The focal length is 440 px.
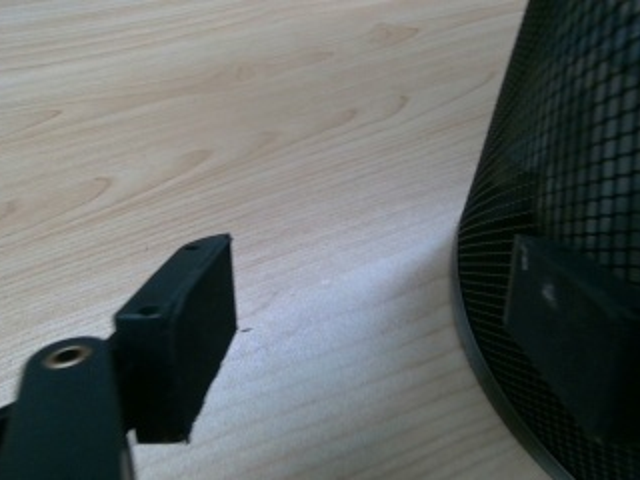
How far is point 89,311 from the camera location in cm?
17.4

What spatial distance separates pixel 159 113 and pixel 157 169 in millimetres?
43

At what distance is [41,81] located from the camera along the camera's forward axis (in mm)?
258

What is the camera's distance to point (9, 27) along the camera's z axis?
0.29 m

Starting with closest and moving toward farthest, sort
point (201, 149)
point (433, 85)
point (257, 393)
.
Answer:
point (257, 393)
point (201, 149)
point (433, 85)

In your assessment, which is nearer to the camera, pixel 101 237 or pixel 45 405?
pixel 45 405

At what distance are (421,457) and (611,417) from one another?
0.304 feet

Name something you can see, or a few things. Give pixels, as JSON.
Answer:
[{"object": "mesh wall", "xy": [627, 151]}]

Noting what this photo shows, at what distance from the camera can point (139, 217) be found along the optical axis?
0.659 feet

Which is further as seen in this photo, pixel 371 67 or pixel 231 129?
pixel 371 67

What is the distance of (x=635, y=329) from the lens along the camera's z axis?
0.06 metres

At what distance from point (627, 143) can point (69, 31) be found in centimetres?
32.7

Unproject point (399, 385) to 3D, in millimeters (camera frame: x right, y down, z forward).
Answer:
(29, 53, 158)

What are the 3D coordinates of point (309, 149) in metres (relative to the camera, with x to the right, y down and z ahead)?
(-0.006, -0.048, 0.228)

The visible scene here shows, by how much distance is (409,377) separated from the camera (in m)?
0.16

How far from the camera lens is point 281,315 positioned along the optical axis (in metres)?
0.17

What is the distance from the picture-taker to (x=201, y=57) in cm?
27.4
